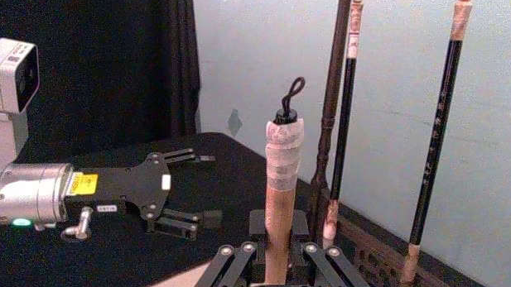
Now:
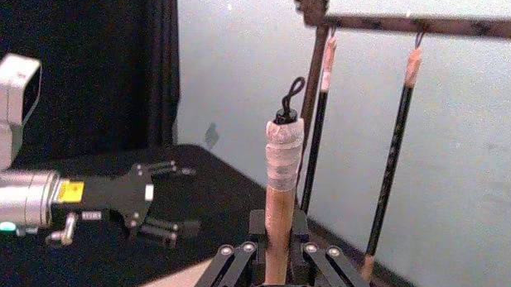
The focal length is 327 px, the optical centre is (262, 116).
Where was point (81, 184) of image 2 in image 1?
[95, 175]
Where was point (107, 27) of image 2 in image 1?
[121, 18]
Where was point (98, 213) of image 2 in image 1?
[114, 206]
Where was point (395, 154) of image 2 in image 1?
[441, 125]
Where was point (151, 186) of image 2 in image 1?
[168, 176]
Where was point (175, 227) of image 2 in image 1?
[195, 218]
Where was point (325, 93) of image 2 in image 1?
[354, 59]
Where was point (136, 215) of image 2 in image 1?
[152, 207]
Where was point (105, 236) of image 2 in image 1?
[128, 231]
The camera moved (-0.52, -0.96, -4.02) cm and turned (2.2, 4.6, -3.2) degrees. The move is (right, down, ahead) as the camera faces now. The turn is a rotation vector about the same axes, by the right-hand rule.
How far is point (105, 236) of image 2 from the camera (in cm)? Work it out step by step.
Same point in image 1: (128, 231)
Lens distortion: small
Without the rotation = (128, 231) rotated by (-2.2, -4.6, 3.2) degrees = (87, 241)
Shift in x = 87 - 105 = -18 px
Pixels from centre = 87 - 262 = -175 px
Depth = (focal length * move right - pixels from centre * move ahead) / shift = (327 * (-0.52) - (-175) * (-4.02)) / (-18) = (-170.04 - 703.5) / (-18) = -873.54 / (-18) = 48.5 cm
